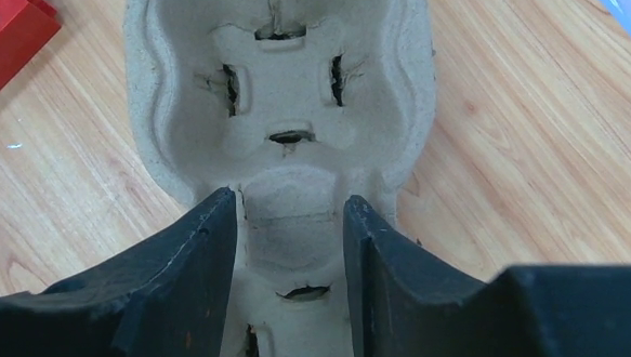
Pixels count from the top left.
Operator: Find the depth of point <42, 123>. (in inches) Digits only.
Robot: 9.1
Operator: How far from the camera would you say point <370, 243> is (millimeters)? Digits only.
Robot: 100
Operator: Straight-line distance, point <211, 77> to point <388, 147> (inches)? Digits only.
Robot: 2.8
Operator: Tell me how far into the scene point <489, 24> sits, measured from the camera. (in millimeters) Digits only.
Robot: 247
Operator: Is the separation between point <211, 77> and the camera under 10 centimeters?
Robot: Nope
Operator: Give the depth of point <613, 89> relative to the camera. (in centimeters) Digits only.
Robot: 25.1
